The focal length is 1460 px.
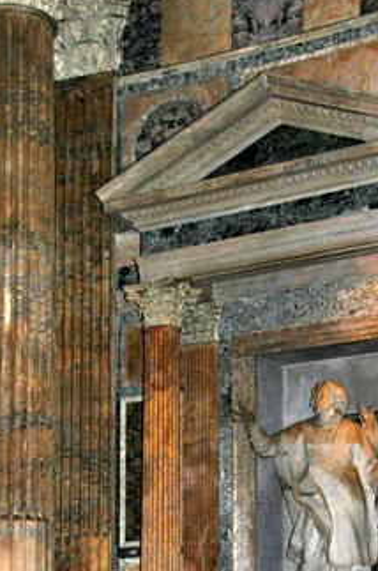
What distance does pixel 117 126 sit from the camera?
51.6 ft

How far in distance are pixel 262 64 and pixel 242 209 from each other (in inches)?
71.7

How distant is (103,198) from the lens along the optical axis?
14.9 meters

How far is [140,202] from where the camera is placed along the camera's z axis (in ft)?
47.7

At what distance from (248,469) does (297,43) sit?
4297mm

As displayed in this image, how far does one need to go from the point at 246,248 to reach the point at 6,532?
11.7ft

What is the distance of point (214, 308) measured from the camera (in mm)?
14746

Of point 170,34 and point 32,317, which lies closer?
point 32,317

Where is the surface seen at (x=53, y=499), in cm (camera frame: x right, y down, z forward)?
(-132, 208, 1417)

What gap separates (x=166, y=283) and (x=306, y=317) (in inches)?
55.7

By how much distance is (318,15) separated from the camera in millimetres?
14751

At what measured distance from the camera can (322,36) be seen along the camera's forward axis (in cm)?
1465

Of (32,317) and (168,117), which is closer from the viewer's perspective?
(32,317)

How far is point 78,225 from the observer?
1544 centimetres

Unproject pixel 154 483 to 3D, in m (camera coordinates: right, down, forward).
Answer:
(-0.33, 1.91, 14.07)

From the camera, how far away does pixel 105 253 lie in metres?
15.3

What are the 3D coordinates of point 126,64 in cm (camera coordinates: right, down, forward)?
(-67, -237, 1584)

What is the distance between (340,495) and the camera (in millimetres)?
13849

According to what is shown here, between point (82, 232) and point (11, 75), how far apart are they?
226cm

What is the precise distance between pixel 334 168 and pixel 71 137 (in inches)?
143
